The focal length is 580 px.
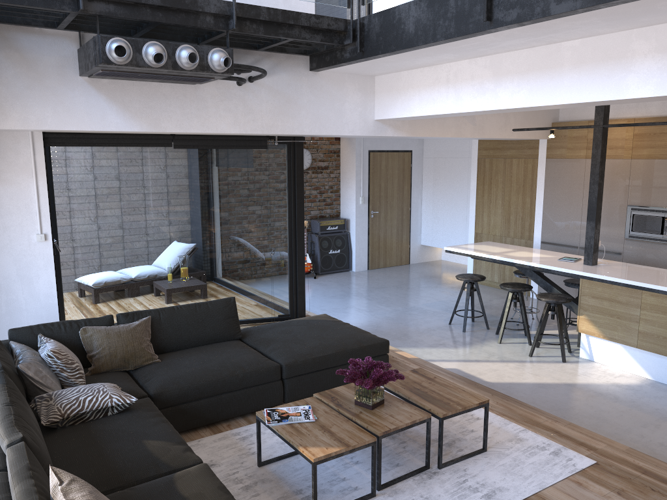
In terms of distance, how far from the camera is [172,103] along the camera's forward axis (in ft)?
16.3

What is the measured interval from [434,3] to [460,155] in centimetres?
597

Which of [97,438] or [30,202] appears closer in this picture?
[97,438]

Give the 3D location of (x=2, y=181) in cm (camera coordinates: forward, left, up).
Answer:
(469, 269, 63)

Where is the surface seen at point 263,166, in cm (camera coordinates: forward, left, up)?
(625, 76, 100)

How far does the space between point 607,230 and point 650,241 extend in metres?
0.57

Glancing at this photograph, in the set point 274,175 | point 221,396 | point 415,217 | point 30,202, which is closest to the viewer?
point 221,396

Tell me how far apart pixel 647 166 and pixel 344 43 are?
4098 millimetres

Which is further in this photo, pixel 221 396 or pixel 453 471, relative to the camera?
pixel 221 396

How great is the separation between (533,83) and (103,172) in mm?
4111

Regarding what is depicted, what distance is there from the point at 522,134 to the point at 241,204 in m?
3.83

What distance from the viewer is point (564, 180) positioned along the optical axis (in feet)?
25.4

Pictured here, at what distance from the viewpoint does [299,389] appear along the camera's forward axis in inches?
171

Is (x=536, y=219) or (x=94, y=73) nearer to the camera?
(x=94, y=73)

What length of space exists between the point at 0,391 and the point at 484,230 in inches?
290

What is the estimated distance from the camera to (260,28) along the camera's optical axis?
4.59 meters

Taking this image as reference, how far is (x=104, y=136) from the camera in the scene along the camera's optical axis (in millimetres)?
5102

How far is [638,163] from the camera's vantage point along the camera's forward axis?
6.90 meters

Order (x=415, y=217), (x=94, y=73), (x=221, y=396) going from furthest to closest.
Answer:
(x=415, y=217), (x=94, y=73), (x=221, y=396)

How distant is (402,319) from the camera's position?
731cm

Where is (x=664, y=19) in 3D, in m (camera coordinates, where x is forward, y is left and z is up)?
(3.54, -2.03, 1.47)

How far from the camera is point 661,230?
6760 mm

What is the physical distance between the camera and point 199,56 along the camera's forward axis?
4.32 metres
